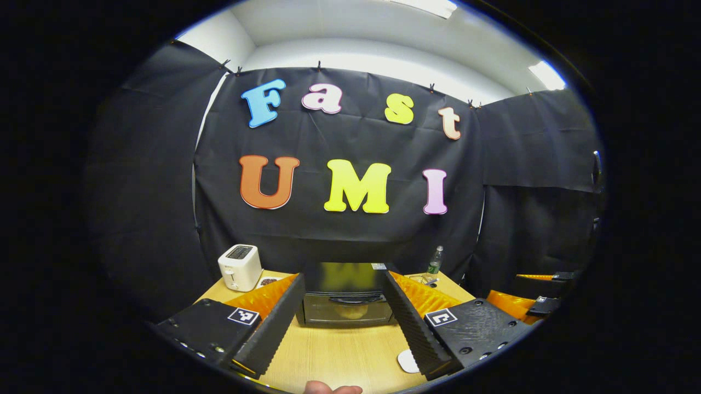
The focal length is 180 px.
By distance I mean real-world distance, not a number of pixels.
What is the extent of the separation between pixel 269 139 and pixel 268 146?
4.0 centimetres

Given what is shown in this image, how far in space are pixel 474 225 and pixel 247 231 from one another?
4.374 feet

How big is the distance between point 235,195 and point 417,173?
0.962m

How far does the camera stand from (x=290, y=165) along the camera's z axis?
793 mm

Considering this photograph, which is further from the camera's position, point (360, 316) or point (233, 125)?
point (233, 125)

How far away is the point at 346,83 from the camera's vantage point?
2.726 feet

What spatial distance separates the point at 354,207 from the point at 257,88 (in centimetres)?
95.8

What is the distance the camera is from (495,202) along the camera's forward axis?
2.645ft

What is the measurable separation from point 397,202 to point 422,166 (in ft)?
0.908

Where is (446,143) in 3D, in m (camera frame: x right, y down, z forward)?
(0.602, -0.402, 0.909)

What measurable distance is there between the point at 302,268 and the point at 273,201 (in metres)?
0.406

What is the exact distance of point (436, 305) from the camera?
0.262 ft

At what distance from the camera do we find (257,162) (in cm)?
75.2

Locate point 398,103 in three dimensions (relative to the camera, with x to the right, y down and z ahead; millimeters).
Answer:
(300, -673, 883)

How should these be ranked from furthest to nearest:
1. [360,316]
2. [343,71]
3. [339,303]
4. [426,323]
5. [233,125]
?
[343,71] → [233,125] → [360,316] → [339,303] → [426,323]

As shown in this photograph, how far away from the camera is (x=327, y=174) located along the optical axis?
0.842 m

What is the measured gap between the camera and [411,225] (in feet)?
2.928

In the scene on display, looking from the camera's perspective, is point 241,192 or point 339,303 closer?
point 339,303

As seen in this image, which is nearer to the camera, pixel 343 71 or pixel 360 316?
pixel 360 316

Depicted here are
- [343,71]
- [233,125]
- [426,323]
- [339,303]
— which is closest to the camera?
[426,323]

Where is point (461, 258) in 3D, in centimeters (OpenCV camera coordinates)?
(74.8, 43.2, 93.5)

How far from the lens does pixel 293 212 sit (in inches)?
31.77

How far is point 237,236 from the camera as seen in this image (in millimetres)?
728
